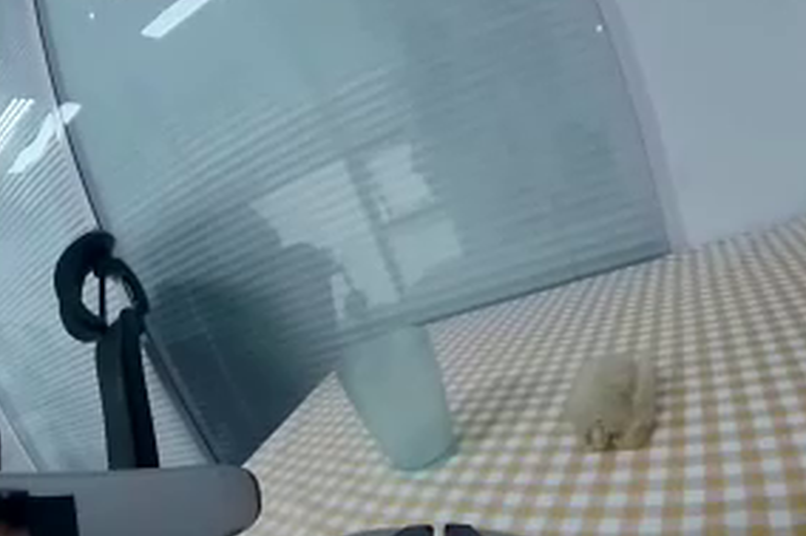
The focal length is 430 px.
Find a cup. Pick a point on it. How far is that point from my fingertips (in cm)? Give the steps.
Where the fingertips would meet: at (410, 520), depth: about 10.7 cm
Cup: at (401, 389), depth: about 29.7 cm
Ahead = object depth - fingertip depth = 29.7 - 10.7 = 19.0 cm
Right of the fingertips: about -1.8 cm
Down from the fingertips: about -0.3 cm
Total distance = sqrt(ahead^2 + right^2 + down^2) = sqrt(19.0^2 + (-1.8)^2 + (-0.3)^2) = 19.1 cm
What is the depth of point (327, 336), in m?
0.81
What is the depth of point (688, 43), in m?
0.49
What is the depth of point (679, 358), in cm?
32.9
